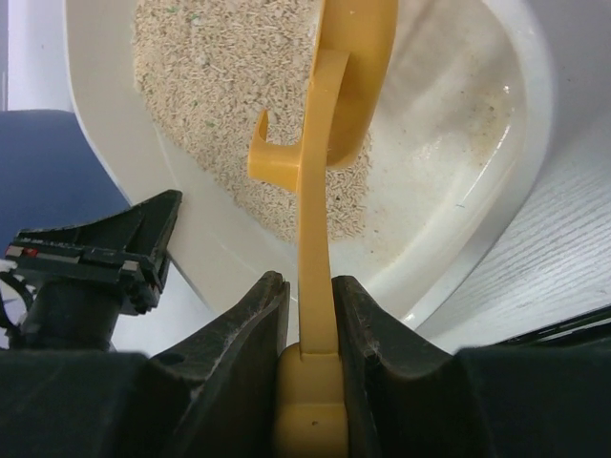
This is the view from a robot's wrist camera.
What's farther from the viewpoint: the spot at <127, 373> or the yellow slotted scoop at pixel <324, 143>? yellow slotted scoop at pixel <324, 143>
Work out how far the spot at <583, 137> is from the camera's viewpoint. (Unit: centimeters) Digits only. 18.8
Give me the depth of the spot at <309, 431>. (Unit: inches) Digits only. 3.2
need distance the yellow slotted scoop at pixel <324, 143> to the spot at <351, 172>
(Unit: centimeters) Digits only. 13.9
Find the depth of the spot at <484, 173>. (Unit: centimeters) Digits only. 22.3
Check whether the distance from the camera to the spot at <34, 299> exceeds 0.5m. no
